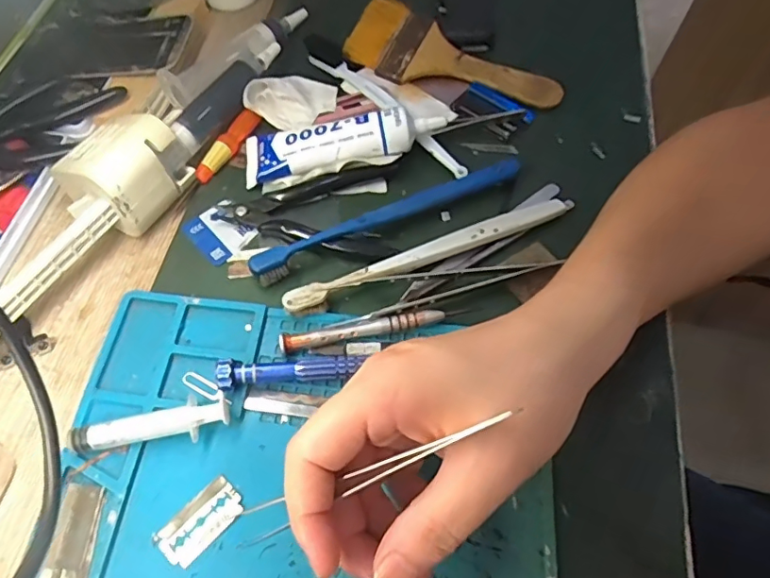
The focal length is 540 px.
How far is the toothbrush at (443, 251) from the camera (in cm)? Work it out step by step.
Edges: (284, 306), (572, 202)
Actual size across the line of sight: about 18.1 cm
Size in the image = sqrt((572 - 284)^2 + (306 - 202)^2) = 306 px
Distance from the camera = focal length * actual size / size in the image = 540 * 18.1 / 306 = 31.9 cm
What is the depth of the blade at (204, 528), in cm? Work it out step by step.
Edges: (165, 557), (236, 489)
Actual size across the line of sight: about 4.8 cm
Size in the image = sqrt((236 - 165)^2 + (557 - 489)^2) = 98 px
Distance from the camera = focal length * actual size / size in the image = 540 * 4.8 / 98 = 26.4 cm
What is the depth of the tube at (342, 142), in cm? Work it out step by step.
Edges: (245, 164), (416, 128)
Actual size across the line of sight: about 11.6 cm
Size in the image = sqrt((416 - 245)^2 + (164 - 128)^2) = 175 px
Distance from the camera = focal length * actual size / size in the image = 540 * 11.6 / 175 = 35.8 cm
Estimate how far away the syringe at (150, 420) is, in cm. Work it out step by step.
Edges: (71, 448), (229, 409)
Actual size across the line of sight: about 8.5 cm
Size in the image = sqrt((229 - 71)^2 + (448 - 409)^2) = 163 px
Distance from the camera = focal length * actual size / size in the image = 540 * 8.5 / 163 = 28.2 cm
